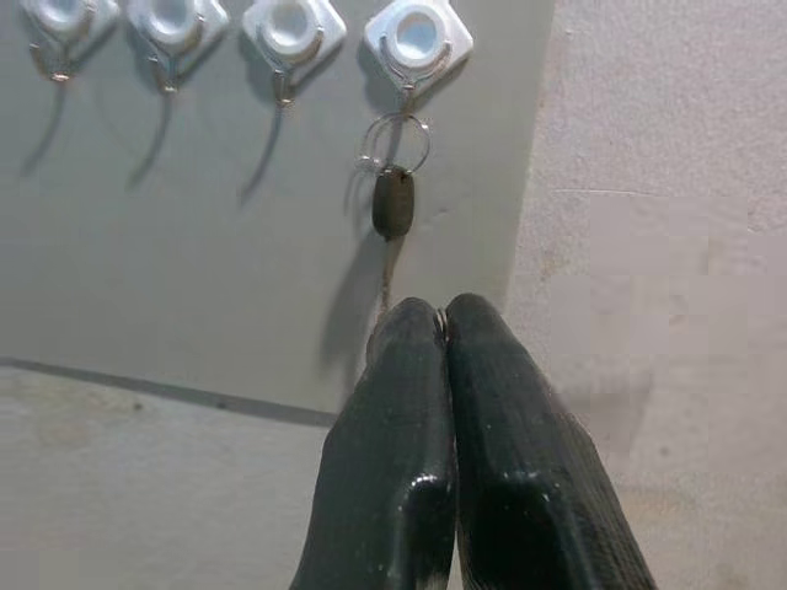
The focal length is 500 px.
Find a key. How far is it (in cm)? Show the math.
Location: (395, 187)
Endpoints: (393, 165), (393, 237)
Size in pixels = 237 − 165 = 72 px
Actual size ≈ 3.3 cm
Depth = focal length × actual size / size in pixels = 500 × 3.3 / 72 = 22.9 cm
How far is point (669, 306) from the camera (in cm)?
23.4
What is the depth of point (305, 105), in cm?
23.2
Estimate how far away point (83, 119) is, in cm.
24.9
